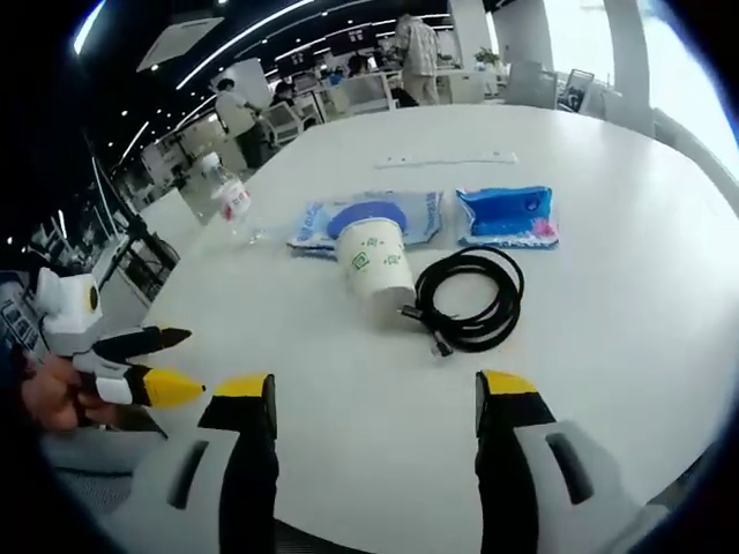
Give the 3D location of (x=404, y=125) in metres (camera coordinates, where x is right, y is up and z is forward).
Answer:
(0.095, 0.452, 0.643)

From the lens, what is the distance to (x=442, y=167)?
1.325ft

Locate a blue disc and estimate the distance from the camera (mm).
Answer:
(367, 210), 332 mm

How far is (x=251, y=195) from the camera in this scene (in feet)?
1.835

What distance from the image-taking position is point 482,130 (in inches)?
20.03

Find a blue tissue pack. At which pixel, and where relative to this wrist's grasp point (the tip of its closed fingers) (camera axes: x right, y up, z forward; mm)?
(506, 215), offset (149, 125, 130)

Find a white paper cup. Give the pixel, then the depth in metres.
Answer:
[374,262], 0.208 metres

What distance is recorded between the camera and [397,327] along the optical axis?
22.2 centimetres

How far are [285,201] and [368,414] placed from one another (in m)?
0.429

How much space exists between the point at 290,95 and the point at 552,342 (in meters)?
3.095

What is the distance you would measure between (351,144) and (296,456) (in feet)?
2.241

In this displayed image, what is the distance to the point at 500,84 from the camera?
1896 millimetres

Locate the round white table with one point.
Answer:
(601, 346)

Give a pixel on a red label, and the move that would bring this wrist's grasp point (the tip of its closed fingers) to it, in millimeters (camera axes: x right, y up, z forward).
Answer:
(234, 204), offset (-228, 162, 199)

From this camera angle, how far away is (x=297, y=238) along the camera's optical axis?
32.4 cm

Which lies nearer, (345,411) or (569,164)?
(345,411)

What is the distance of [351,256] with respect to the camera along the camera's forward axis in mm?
223

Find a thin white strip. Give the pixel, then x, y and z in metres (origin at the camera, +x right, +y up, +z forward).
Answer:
[443,161], at (0.135, 0.215, 0.420)

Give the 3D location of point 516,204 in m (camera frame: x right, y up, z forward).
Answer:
(0.171, 0.082, 0.248)

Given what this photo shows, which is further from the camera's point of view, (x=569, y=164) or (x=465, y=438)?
(x=569, y=164)

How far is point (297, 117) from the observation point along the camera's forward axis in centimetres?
225.5

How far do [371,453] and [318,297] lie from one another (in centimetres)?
17.5

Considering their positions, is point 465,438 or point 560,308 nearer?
point 465,438
